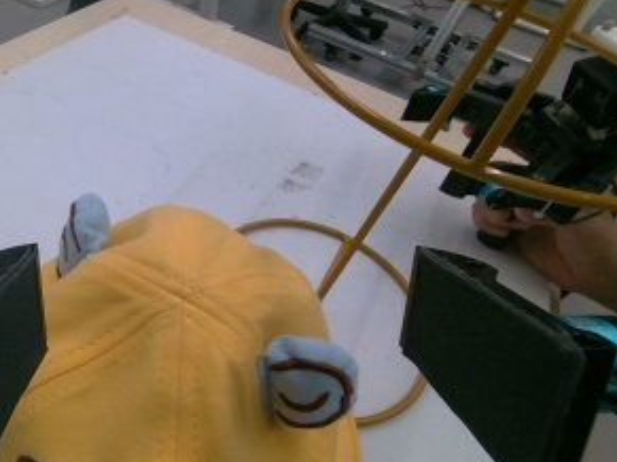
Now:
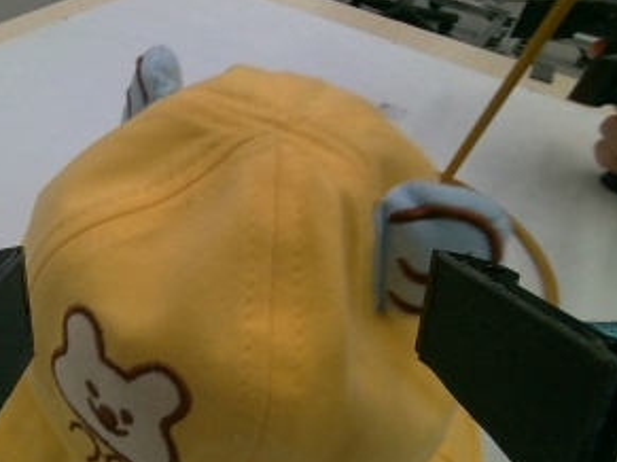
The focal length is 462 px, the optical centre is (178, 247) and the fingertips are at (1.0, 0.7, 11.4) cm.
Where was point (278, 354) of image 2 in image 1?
out of view
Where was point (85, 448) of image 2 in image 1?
out of view
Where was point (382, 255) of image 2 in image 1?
[267, 390]
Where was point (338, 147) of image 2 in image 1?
[228, 318]
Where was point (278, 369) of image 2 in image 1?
out of view
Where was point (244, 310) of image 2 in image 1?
out of view
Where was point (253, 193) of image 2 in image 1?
[161, 365]
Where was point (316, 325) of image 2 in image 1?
out of view
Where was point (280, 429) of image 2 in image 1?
out of view
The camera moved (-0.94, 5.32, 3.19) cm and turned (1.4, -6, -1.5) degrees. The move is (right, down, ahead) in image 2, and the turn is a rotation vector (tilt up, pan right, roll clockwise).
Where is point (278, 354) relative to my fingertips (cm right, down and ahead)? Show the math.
Match in image 1: out of view, so can't triangulate
Depth by eye ≈ 10.0 cm
Right of the camera = (x − centre x) × depth ÷ focal length = (278 − 178) × 10.0 ÷ 462 = 2.2 cm
Down from the camera = (y − centre y) × depth ÷ focal length = (354 − 247) × 10.0 ÷ 462 = 2.3 cm
From the fingertips = (right, down, depth) − fingertips = (2.2, 2.3, 10.0) − (1.0, 0.7, 11.4) = (1.2, 1.6, -1.4) cm
Between the fingers? maybe
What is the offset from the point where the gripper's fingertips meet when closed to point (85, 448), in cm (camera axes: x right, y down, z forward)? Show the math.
Match in image 1: out of view, so can't triangulate
Depth by eye ≈ 12.3 cm
Right of the camera = (x − centre x) × depth ÷ focal length = (85 − 178) × 12.3 ÷ 462 = -2.5 cm
Down from the camera = (y − centre y) × depth ÷ focal length = (448 − 247) × 12.3 ÷ 462 = 5.4 cm
From the fingertips = (right, down, depth) − fingertips = (-2.5, 5.4, 12.3) − (1.0, 0.7, 11.4) = (-3.5, 4.7, 0.9) cm
Between the fingers? no
